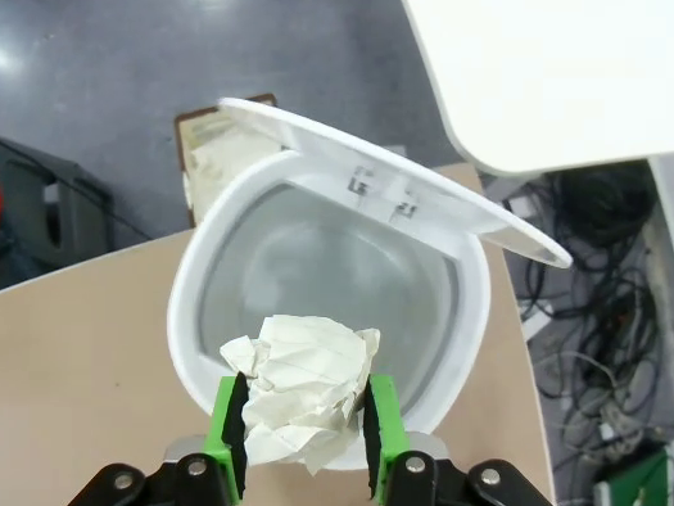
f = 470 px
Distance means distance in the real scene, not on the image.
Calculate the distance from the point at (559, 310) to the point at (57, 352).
1228 millimeters
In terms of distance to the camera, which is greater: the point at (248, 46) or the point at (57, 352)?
the point at (248, 46)
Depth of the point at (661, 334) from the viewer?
1207 millimeters
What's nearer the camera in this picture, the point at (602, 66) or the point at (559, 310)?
the point at (602, 66)
